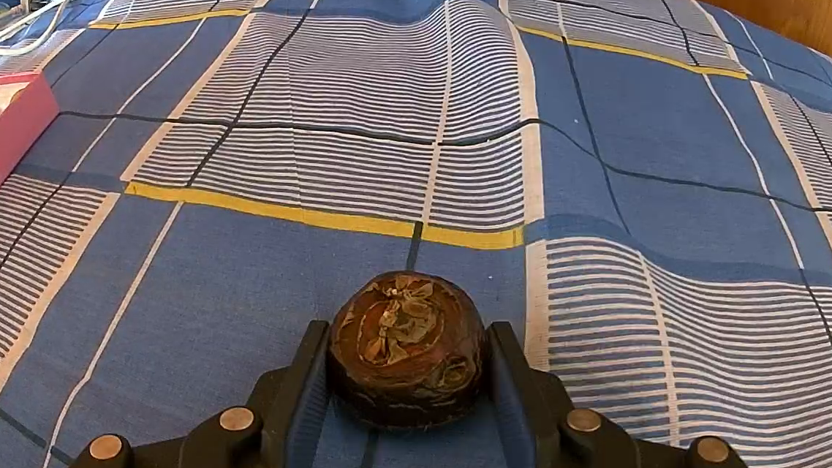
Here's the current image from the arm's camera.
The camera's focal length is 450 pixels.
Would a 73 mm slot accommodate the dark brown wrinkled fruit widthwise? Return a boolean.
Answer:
True
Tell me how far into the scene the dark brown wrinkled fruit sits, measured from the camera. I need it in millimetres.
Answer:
About 103 mm
